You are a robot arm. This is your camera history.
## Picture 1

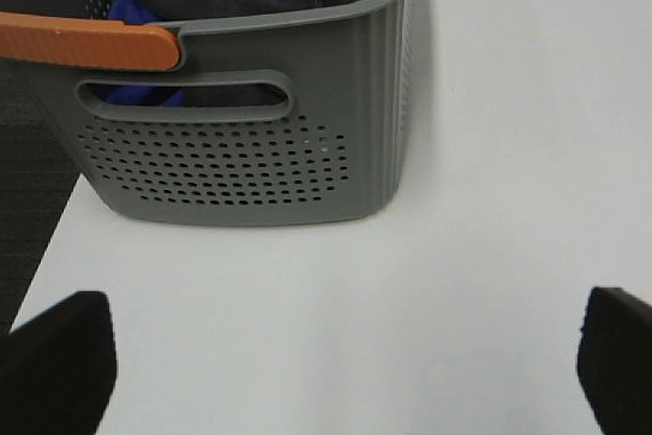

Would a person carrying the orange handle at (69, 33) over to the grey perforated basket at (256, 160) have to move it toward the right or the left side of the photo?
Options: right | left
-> right
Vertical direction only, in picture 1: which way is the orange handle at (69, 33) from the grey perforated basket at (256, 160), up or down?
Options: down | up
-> up
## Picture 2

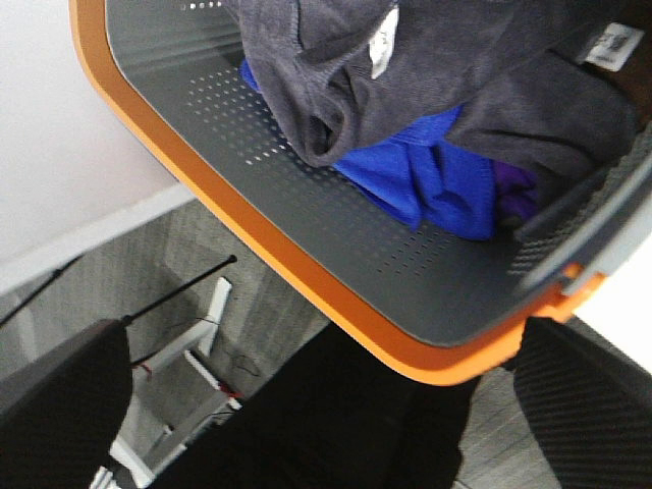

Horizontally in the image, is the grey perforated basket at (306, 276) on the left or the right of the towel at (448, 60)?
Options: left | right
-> left
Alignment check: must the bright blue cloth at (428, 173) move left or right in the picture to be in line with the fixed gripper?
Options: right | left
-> left
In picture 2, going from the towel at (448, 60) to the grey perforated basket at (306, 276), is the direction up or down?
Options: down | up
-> down
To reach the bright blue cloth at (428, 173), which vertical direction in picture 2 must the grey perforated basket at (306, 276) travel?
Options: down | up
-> up
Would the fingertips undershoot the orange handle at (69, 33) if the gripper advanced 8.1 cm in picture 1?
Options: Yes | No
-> Yes
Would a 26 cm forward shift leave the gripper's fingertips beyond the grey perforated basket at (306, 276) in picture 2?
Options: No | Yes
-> Yes
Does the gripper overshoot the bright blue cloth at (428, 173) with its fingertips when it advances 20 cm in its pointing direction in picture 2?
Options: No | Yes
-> No
